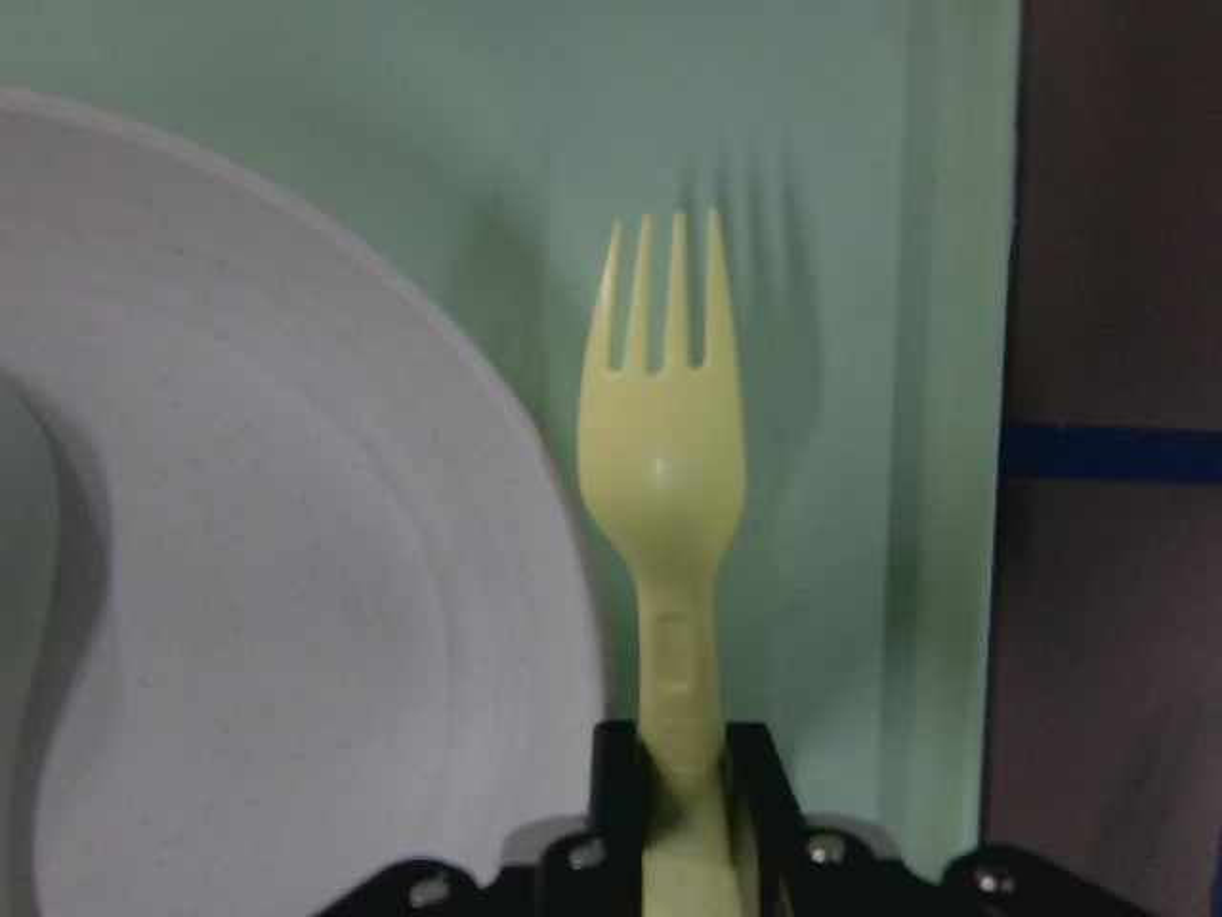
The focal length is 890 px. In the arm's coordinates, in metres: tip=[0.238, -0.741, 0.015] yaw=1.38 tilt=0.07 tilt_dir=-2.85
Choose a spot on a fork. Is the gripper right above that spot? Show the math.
Fork: at (659, 430)
Spot straight below the gripper: (680, 780)
Offset right in the picture ~ -0.002 m
Offset up in the picture ~ 0.064 m
Picture right, in the arm's axes = (cos(yaw), sin(yaw)) = (cos(1.38), sin(1.38)) = (0.190, 0.982)
Picture up, in the arm's axes = (-sin(yaw), cos(yaw)) = (-0.982, 0.190)
Move = offset right * picture right + offset up * picture up = -0.002 * (0.190, 0.982) + 0.064 * (-0.982, 0.190) = (-0.063, 0.010) m
Goal = tip + move = (0.238, -0.741) + (-0.063, 0.010) = (0.175, -0.731) m
Distance to move = sqrt((-0.063)**2 + 0.010**2) = 0.064 m
Lined up (within 0.02 m)? 0.064 >= 0.02, so no
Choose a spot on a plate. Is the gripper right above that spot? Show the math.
Plate: at (319, 669)
Spot straight below the gripper: (680, 780)
Offset right in the picture ~ -0.067 m
Offset up in the picture ~ 0.020 m
Picture right, in the arm's axes = (cos(yaw), sin(yaw)) = (cos(1.38), sin(1.38)) = (0.190, 0.982)
Picture up, in the arm's axes = (-sin(yaw), cos(yaw)) = (-0.982, 0.190)
Move = offset right * picture right + offset up * picture up = -0.067 * (0.190, 0.982) + 0.020 * (-0.982, 0.190) = (-0.032, -0.062) m
Goal = tip + move = (0.238, -0.741) + (-0.032, -0.062) = (0.206, -0.803) m
Distance to move = sqrt((-0.032)**2 + (-0.062)**2) = 0.070 m
Lined up (within 0.02 m)? 0.070 >= 0.02, so no
